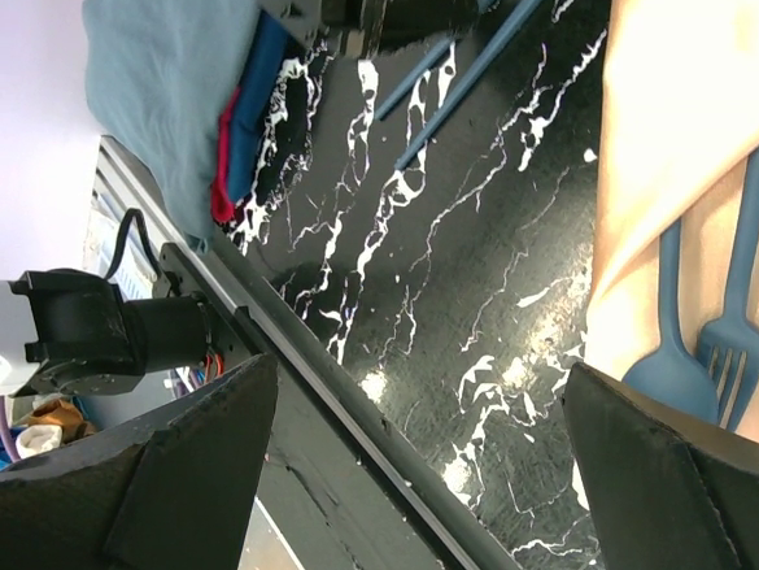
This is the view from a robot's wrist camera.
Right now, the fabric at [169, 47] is 36.6 cm from the gripper tips.
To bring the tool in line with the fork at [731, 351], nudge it right.
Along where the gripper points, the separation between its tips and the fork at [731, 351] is 2.7 cm.
